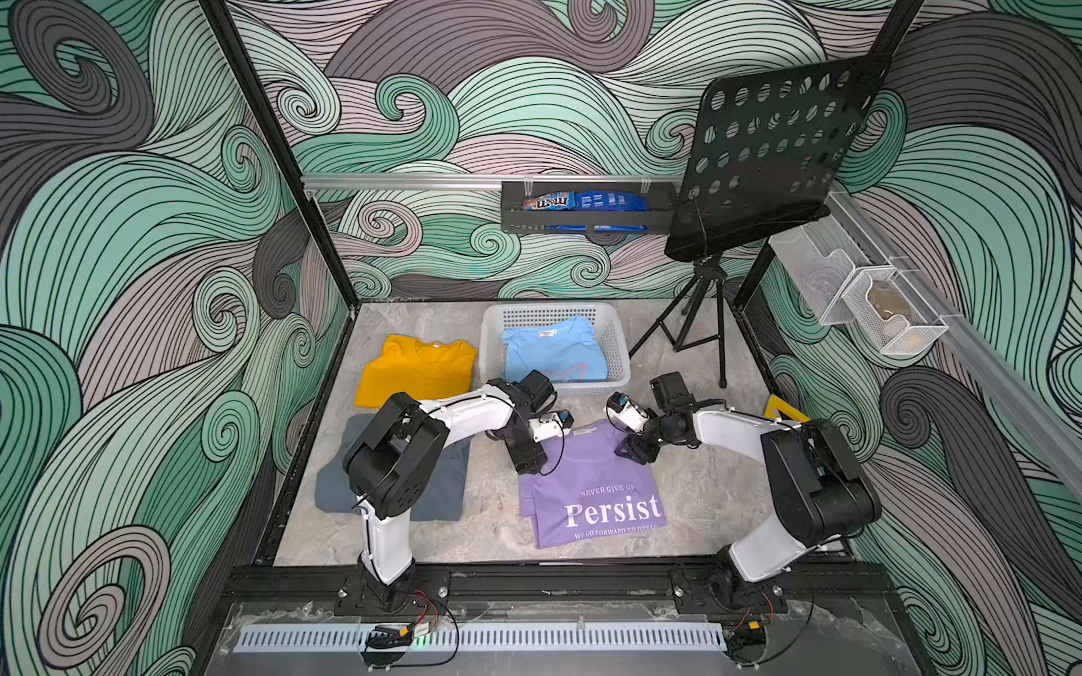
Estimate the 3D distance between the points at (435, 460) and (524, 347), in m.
0.601
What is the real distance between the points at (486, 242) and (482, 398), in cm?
62.4
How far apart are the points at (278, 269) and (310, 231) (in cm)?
17.4
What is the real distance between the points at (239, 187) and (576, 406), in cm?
84.5
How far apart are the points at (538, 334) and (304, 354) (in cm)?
59.6
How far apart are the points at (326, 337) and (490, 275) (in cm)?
49.2
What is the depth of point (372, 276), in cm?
121.3
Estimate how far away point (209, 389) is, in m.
0.719
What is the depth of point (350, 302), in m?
1.239
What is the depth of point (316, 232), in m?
1.057
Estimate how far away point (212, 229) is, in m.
0.723
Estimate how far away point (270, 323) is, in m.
0.891
